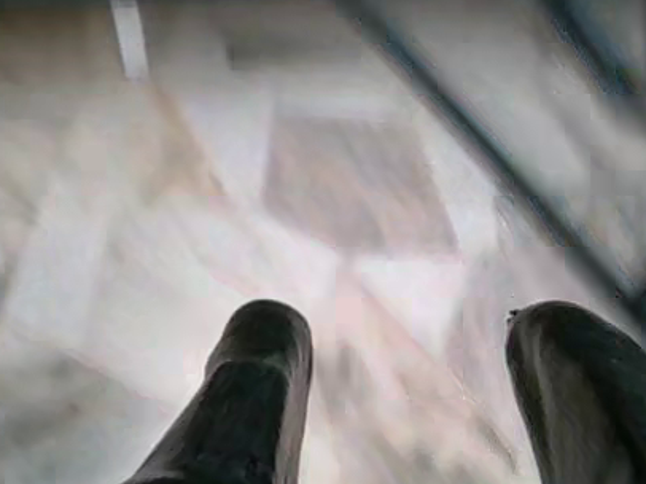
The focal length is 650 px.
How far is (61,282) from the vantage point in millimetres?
833

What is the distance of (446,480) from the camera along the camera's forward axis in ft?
2.446

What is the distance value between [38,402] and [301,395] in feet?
2.602

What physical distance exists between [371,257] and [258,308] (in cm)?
78.9

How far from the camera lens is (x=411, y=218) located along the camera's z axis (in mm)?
916

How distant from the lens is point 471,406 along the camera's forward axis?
792 millimetres

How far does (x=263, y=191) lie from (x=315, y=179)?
0.080 m

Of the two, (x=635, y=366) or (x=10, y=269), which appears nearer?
(x=635, y=366)

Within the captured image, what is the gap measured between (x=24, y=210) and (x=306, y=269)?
39.9 cm

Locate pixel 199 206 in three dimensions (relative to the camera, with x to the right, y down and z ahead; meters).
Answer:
(-0.173, -0.051, 0.899)

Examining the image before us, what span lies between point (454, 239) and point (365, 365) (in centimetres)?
22.8

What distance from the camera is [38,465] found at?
74.2 centimetres

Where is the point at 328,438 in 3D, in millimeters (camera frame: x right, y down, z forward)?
(7, 235, 758)

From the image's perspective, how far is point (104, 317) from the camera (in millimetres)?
816

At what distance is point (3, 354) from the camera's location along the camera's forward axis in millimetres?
789

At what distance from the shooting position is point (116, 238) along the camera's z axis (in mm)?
866

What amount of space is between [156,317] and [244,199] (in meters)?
0.208

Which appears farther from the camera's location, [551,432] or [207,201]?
[207,201]

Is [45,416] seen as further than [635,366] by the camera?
Yes

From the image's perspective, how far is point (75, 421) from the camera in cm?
76.3

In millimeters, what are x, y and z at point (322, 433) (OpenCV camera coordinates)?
(-1, 230, 761)
